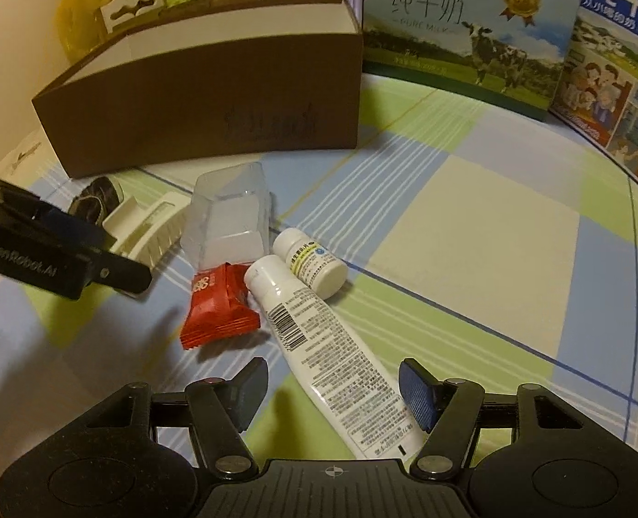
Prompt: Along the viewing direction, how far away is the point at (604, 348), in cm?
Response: About 17.6 cm.

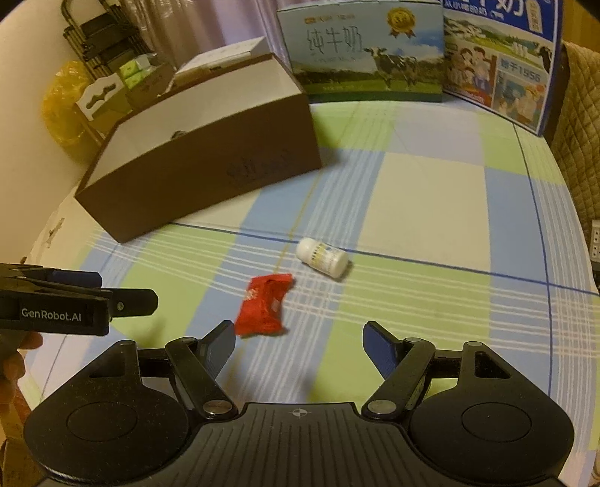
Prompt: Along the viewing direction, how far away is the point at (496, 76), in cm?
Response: About 31.1 cm.

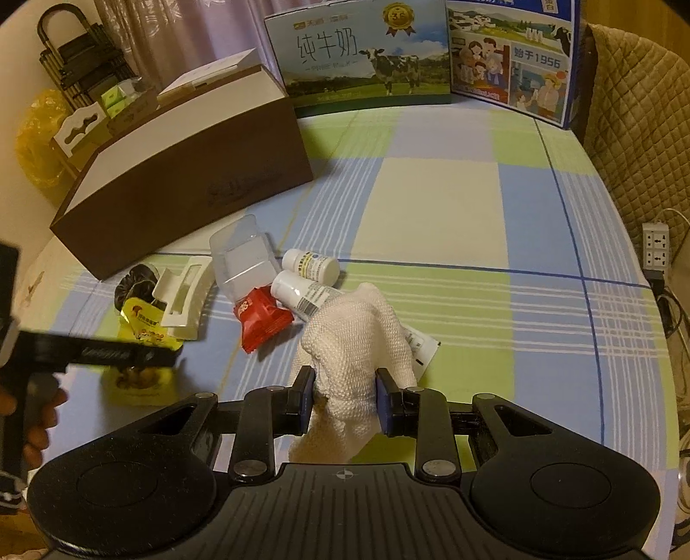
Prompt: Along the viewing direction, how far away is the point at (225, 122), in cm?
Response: About 28.0 cm.

